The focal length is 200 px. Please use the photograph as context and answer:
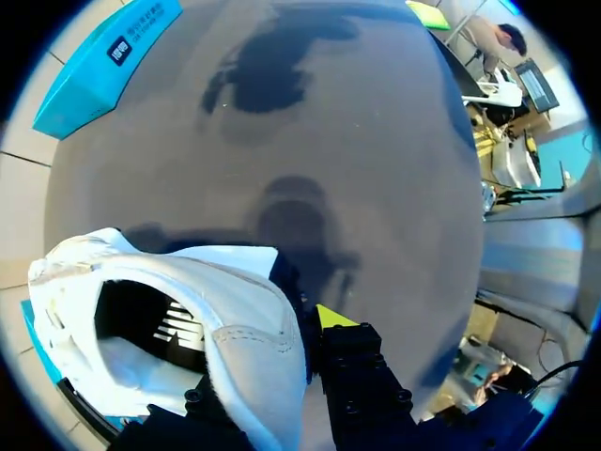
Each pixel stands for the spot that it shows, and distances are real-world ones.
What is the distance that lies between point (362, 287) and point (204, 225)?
185mm

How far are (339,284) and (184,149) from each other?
0.234 metres

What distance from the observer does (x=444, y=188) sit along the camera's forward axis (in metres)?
0.212

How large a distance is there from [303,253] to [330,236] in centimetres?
3.2

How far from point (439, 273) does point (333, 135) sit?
0.221 metres

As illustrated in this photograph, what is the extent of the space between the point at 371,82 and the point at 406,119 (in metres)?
0.072

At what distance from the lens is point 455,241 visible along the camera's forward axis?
0.698ft

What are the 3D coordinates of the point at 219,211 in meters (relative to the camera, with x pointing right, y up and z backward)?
(-0.083, 0.019, -0.196)

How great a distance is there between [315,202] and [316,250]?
4.9cm

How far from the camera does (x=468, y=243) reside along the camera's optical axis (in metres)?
0.214

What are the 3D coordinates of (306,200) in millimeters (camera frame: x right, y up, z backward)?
(8, 30, -201)

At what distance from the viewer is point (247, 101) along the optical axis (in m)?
0.198

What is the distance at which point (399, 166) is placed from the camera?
8.16 inches

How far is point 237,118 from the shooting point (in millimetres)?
197

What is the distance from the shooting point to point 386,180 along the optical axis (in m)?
0.206

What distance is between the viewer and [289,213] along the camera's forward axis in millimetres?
200

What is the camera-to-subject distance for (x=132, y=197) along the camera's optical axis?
0.616ft

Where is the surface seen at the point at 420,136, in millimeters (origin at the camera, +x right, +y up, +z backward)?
(164, 126, -210)
